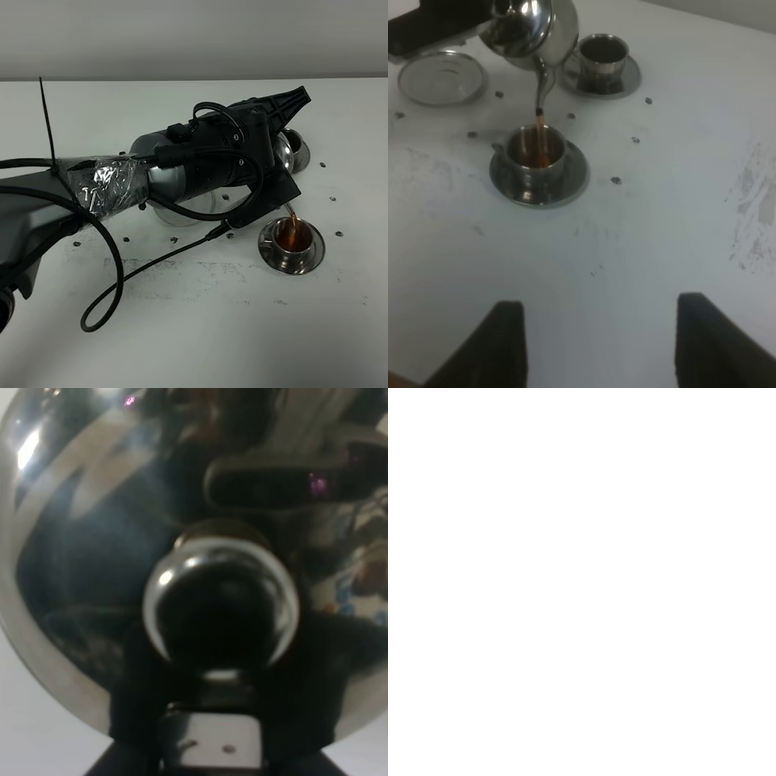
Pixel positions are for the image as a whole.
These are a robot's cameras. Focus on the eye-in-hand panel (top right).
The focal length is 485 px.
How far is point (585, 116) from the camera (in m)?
0.542
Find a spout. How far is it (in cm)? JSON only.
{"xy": [541, 80], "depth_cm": 40.6}
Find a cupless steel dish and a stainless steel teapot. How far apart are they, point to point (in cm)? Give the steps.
Cupless steel dish: at (442, 78), depth ≈ 56.3 cm
Stainless steel teapot: at (530, 28), depth ≈ 36.1 cm
Gap in the image plane ≈ 12.1 cm
Depth gap = 56.3 - 36.1 = 20.2 cm
Total distance = √(gap in the image plane² + depth gap²) = √(12.1² + 20.2²) = 23.5 cm
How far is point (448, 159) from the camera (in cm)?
48.8
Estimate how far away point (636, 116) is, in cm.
54.6
